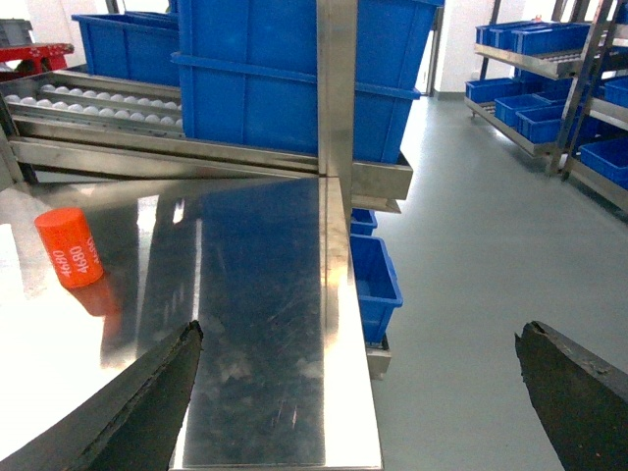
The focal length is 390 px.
Question: Compared with the point at (168, 355), is the point at (226, 374) farther from the camera? True or false?
Answer: True

Question: What's the distance from my viewpoint to the point at (223, 298) (mm)? A rough figure will do. Use a full sentence.
Answer: Looking through the camera, the point at (223, 298) is about 441 millimeters away.

Question: How far off is the point at (150, 86) from whoever took this picture (mm)? A rough figure will do. Use a full sentence.
Answer: From where the picture was taken, the point at (150, 86) is about 1135 millimeters away.

Question: Which sits in front relative to the camera, the point at (314, 164) or the point at (155, 369)? Use a full sentence.
Answer: In the comparison between the point at (314, 164) and the point at (155, 369), the closer to the camera is the point at (155, 369).

Question: Where along the depth axis is the point at (589, 383), counting from the camera (mm)? A rough figure will do. Use a full sentence.
Answer: The distance between the lens and the point at (589, 383) is 74 millimeters.

